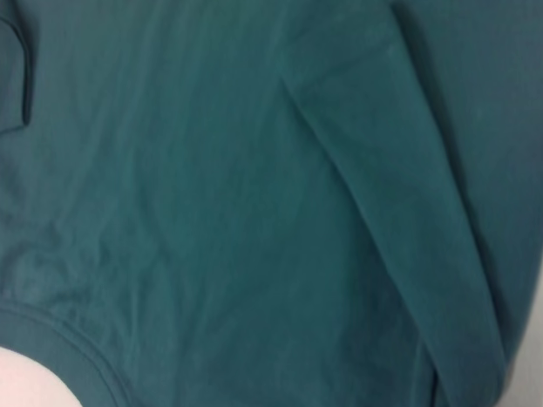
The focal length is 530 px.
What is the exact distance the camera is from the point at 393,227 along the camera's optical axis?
212 mm

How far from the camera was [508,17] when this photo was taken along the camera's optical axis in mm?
209

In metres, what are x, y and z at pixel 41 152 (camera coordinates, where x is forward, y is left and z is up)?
(0.344, 0.147, 0.032)

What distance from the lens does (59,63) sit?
353mm

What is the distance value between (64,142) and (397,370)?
242mm

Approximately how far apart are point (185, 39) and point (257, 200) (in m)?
0.111

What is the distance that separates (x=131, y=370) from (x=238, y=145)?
12.5 cm

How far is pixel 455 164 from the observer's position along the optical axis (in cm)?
20.6

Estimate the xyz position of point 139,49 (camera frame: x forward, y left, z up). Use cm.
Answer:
(31.6, 7.8, 9.1)

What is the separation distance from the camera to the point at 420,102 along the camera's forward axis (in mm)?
219

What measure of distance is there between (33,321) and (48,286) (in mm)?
22

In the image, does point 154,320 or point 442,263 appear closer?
point 442,263

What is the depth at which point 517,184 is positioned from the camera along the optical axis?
195mm

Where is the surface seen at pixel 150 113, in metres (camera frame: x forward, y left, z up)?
(0.301, 0.068, 0.051)

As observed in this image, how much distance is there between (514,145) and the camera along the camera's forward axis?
0.197 m

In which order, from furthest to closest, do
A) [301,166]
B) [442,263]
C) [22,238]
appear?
[22,238], [301,166], [442,263]

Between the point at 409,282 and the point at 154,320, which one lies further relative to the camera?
the point at 154,320

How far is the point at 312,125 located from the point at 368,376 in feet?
0.367

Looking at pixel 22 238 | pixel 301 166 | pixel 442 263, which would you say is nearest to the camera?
pixel 442 263

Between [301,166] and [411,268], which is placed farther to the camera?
[301,166]

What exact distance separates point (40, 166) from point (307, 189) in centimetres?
19.3

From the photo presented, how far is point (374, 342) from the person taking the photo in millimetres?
212

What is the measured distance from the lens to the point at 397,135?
220mm
